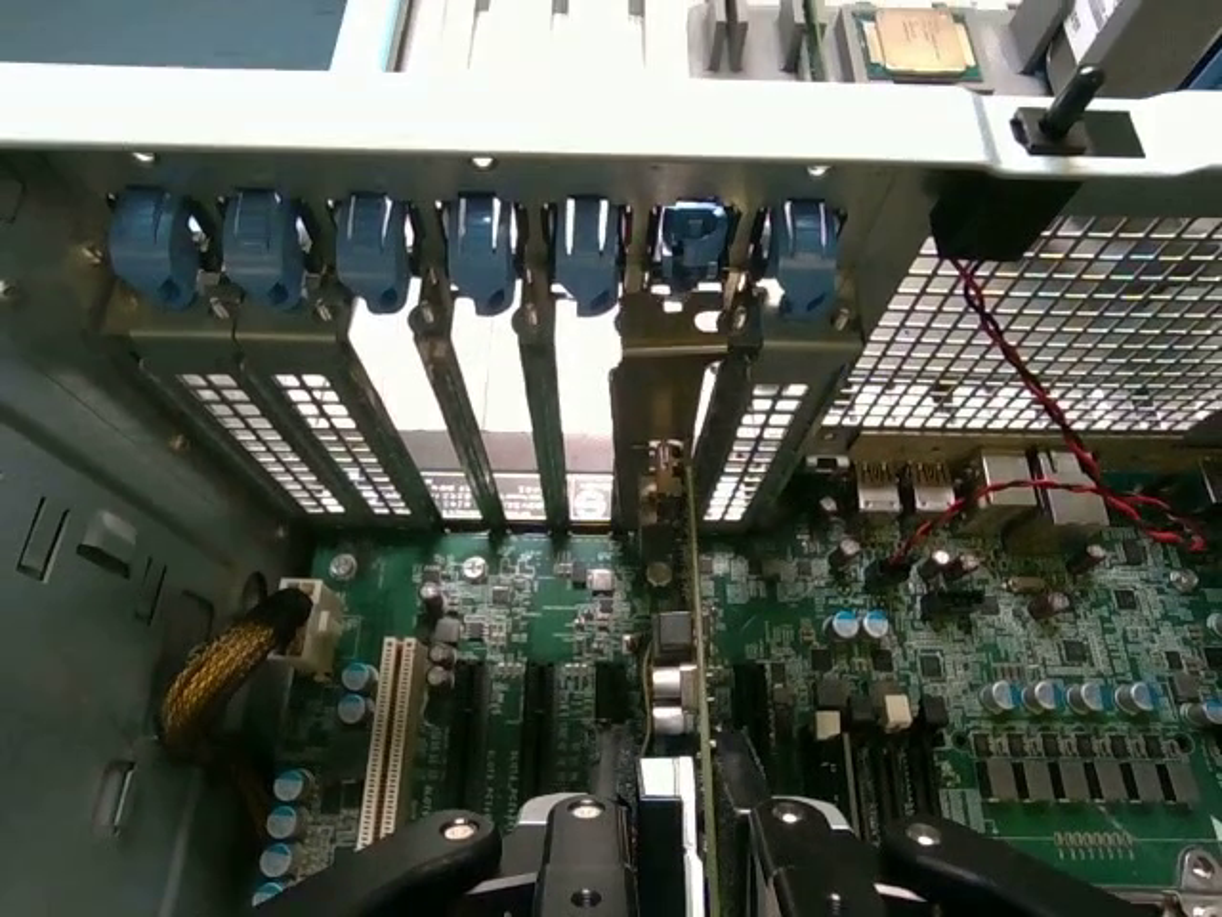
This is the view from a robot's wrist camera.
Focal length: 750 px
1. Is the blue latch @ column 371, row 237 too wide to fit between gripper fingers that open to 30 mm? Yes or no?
No.
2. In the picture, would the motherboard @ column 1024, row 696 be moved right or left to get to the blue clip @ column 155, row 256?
Left.
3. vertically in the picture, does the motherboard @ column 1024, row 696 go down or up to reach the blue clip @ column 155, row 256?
Up.
